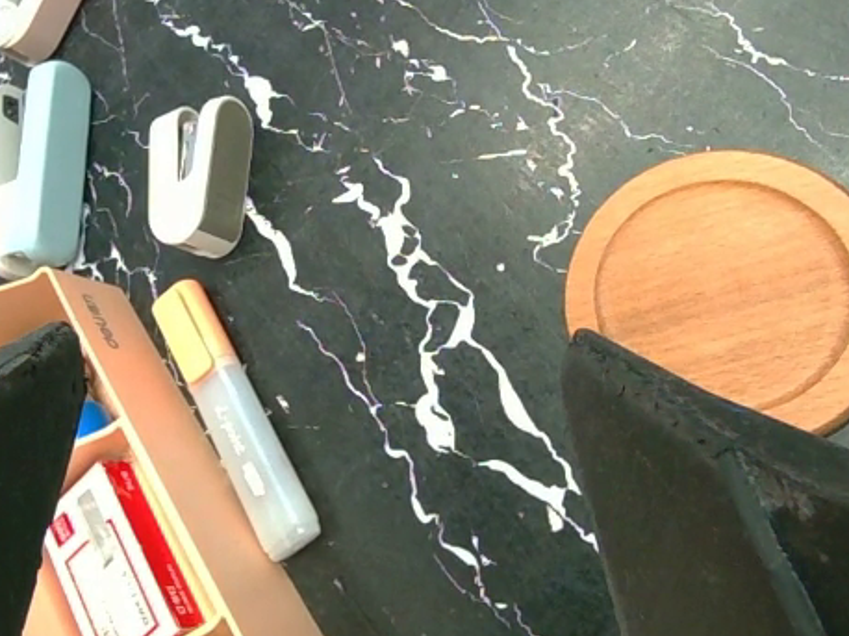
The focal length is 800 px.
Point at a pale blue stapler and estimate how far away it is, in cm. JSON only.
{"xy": [38, 115], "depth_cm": 38.4}
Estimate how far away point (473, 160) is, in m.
0.291
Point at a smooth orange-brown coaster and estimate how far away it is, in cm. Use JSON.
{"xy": [731, 275], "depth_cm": 23.3}
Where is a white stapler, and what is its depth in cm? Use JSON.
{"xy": [201, 143], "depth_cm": 32.6}
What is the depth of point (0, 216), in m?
0.379
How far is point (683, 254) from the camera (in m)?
0.241
